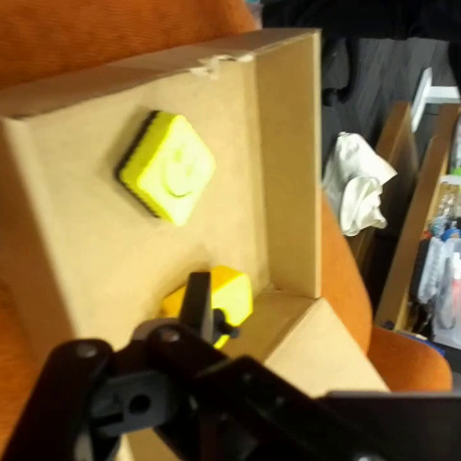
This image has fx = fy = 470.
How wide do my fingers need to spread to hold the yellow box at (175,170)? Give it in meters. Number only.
0.05
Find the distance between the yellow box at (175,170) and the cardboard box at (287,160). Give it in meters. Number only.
0.13
